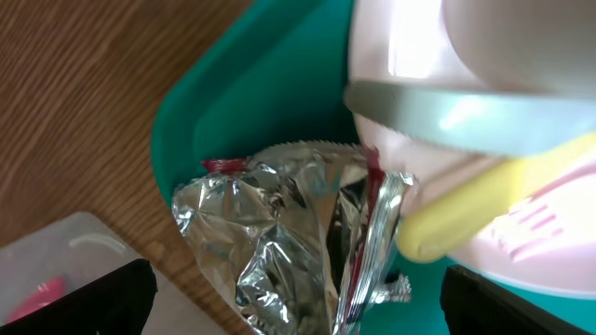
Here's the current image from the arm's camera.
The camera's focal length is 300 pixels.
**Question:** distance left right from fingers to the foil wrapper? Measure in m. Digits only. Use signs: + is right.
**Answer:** -0.004

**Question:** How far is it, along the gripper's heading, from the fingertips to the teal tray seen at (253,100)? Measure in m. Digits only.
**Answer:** 0.068

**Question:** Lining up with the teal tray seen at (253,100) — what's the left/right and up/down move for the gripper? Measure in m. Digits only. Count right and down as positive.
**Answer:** (-0.020, -0.038)

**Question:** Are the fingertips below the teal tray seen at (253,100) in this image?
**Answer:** yes

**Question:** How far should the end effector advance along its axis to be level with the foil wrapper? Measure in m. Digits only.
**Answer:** 0.032

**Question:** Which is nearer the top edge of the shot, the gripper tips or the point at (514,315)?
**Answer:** the gripper tips

